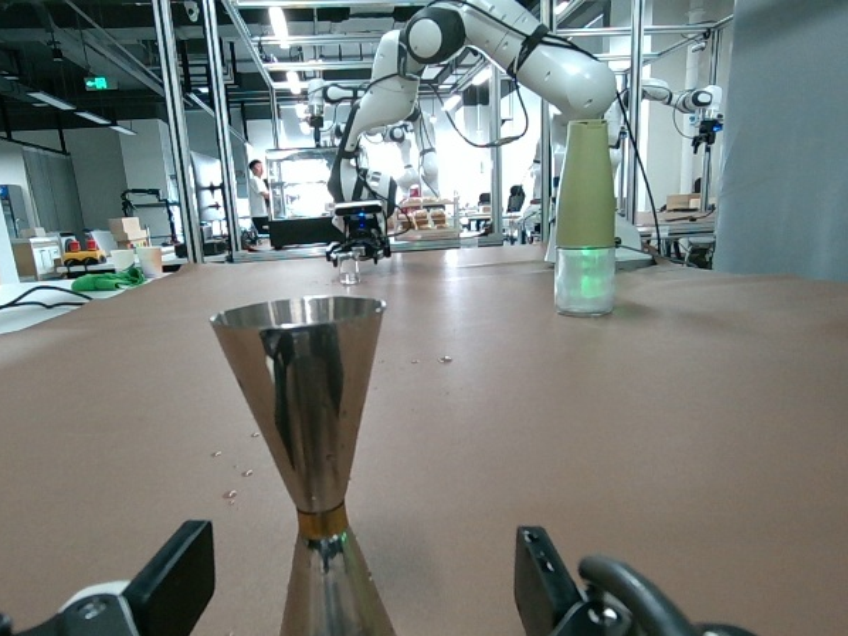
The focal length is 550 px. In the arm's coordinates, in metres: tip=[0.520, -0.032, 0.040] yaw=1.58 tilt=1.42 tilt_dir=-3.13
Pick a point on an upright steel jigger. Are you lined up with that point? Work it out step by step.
Upright steel jigger: pixel (312, 484)
Spot straight below the gripper: (364, 554)
Offset right in the image ≈ -0.012 m
Offset up in the image ≈ -0.002 m
Image right, in the arm's axes = (cos(yaw), sin(yaw)) = (cos(1.58), sin(1.58)) = (-0.009, 1.000)
Image up, in the arm's axes = (-sin(yaw), cos(yaw)) = (-1.000, -0.009)
Move = offset right × image right + offset up × image up = -0.012 × (-0.009, 1.000) + (-0.002) × (-1.000, -0.009) = (0.002, -0.012) m
Target = tip + move = (0.520, -0.032) + (0.002, -0.012) = (0.522, -0.044) m
Distance to move = √(0.002² + (-0.012)²) = 0.012 m
Lined up (within 0.02 m)? 0.012 < 0.02, so yes
